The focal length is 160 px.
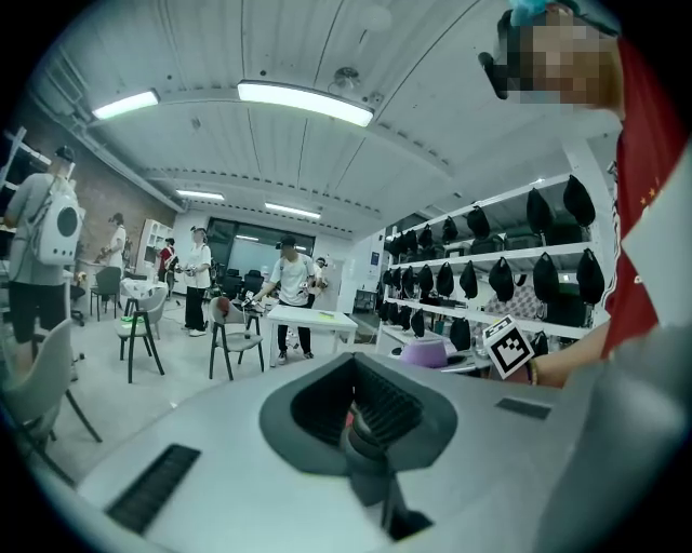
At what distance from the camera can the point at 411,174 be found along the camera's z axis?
2.186 meters

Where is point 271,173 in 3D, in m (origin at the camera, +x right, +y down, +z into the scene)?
(-1.405, -1.836, 2.520)

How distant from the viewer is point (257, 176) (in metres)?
2.623

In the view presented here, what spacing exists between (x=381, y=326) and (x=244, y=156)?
10.962 feet

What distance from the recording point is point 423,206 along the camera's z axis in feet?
8.408

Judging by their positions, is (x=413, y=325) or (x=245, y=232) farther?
(x=245, y=232)

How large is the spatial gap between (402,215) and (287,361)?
3.191m

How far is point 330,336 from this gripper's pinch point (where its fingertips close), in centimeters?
337.3

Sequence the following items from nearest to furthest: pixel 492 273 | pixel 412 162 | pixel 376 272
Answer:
1. pixel 492 273
2. pixel 412 162
3. pixel 376 272

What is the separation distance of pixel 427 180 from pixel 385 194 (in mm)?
841

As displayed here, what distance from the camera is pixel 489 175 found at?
1447 millimetres

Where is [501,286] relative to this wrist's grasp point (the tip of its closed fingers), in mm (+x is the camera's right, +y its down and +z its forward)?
(906, 21, 667)

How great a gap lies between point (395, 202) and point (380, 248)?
2.073m

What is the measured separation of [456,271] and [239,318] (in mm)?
2248

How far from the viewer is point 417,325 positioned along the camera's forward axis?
4.538 ft

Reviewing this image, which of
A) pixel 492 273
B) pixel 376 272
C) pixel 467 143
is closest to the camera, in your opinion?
pixel 492 273

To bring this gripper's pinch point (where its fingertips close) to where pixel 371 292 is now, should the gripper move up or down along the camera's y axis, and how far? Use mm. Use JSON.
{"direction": "down", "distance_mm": 491}

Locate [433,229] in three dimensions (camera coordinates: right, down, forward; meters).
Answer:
(0.868, -0.469, 1.563)

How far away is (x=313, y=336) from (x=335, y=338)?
1.271m

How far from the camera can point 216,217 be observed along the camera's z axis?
3.782 metres

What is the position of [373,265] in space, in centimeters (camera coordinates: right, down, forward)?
(73.8, -28.8, 498.3)

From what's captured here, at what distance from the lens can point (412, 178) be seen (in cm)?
227.6

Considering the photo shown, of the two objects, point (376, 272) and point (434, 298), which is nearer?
point (434, 298)

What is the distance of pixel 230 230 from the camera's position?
3.936 meters

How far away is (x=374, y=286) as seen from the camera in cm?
497.8

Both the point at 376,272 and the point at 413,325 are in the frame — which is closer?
the point at 413,325

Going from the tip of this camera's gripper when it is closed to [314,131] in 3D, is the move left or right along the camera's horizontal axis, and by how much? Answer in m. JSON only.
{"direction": "left", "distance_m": 0.447}
